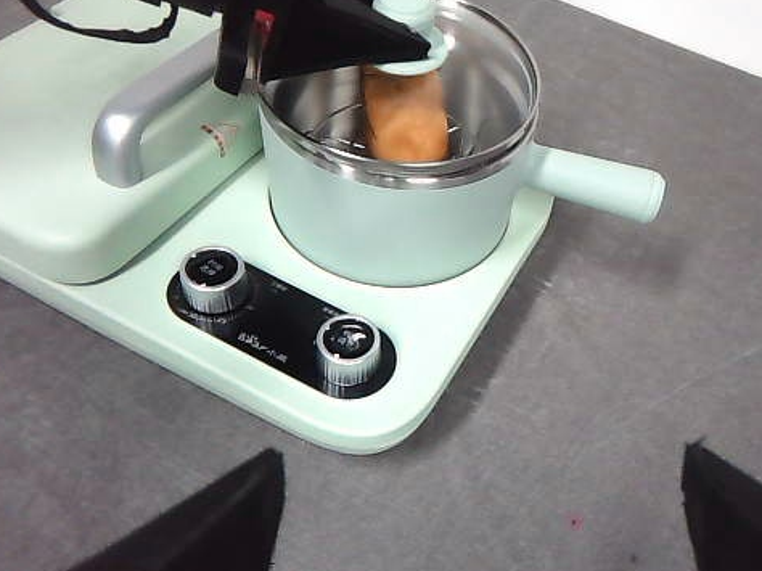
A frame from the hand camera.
If the image were rotated 180 degrees in its own plane, which side of the orange-brown potato would the grey handle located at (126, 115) be on, right or left?
right
In a pixel editor, which arrow, right or left, would you hold to drag a marker placed on the grey handle over to the orange-brown potato?
right
